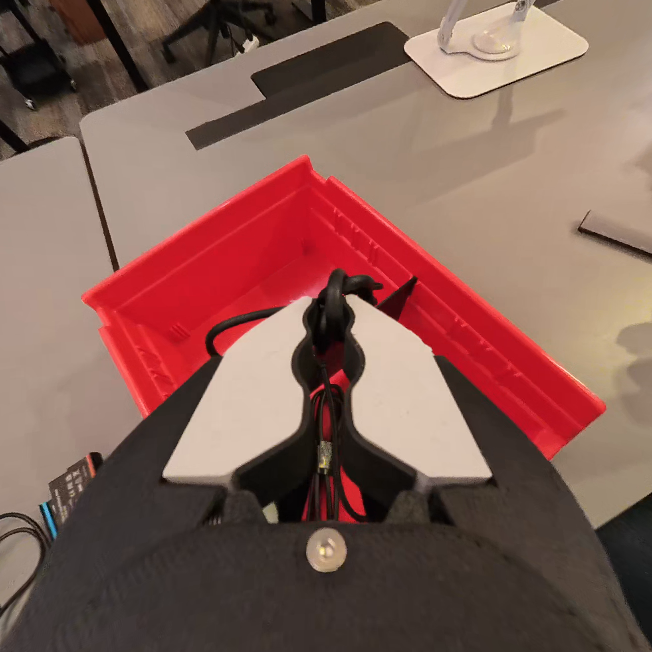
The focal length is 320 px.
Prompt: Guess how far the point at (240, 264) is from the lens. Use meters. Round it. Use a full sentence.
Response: The z-distance from the camera to the point at (240, 264) is 0.31 m.

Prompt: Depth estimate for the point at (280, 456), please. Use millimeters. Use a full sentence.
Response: In this image, the depth of the point at (280, 456) is roughly 68 mm.

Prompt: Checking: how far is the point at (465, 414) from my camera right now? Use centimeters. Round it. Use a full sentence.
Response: The z-distance from the camera to the point at (465, 414) is 8 cm.

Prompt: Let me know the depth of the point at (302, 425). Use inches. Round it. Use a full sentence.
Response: Along the camera's viewing axis, the point at (302, 425) is 3 in out.

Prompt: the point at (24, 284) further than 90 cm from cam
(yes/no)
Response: no

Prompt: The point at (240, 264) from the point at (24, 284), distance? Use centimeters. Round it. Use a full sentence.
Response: In the real scene, the point at (240, 264) and the point at (24, 284) are separated by 29 cm, point to point.

